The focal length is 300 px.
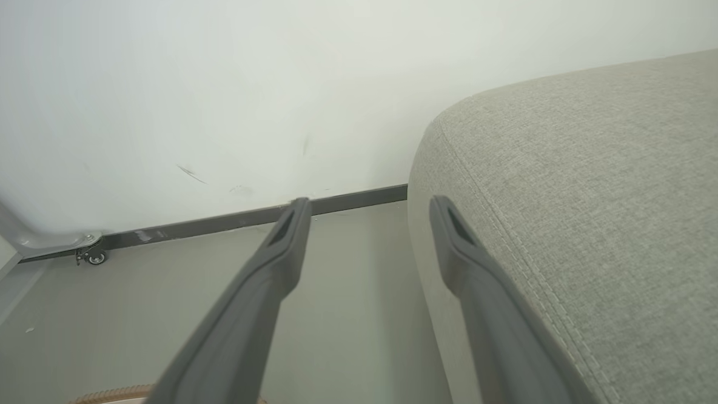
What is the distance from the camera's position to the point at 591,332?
14.2 centimetres

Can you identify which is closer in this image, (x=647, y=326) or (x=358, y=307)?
(x=647, y=326)

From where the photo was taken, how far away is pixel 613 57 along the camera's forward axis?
1.819 feet

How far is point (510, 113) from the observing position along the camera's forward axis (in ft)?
0.914

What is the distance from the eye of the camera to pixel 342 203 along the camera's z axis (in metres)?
0.745

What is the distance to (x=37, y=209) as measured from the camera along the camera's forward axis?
2.267 feet

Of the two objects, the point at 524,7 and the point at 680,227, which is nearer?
the point at 680,227

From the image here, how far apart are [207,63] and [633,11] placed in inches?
28.79

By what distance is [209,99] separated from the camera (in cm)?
57.2

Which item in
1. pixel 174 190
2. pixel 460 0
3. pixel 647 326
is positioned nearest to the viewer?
pixel 647 326

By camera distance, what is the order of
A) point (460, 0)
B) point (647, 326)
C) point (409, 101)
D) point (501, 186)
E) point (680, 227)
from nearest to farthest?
point (647, 326)
point (680, 227)
point (501, 186)
point (460, 0)
point (409, 101)

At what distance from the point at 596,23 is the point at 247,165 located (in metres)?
0.699

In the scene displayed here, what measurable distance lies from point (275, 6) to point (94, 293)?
72.3cm

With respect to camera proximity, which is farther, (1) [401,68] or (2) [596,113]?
(1) [401,68]

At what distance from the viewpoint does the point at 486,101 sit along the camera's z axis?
319 millimetres

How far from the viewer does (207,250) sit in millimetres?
719

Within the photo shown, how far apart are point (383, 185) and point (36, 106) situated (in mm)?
713

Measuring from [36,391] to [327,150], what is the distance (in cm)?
71.0

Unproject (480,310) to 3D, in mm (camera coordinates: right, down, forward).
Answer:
(29, 26, 71)

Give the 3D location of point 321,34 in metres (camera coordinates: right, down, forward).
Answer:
(-0.062, -0.279, 0.517)

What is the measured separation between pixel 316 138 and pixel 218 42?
0.234 metres

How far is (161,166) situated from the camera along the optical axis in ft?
2.137

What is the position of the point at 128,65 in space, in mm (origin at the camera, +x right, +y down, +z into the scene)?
(-405, -240, 527)
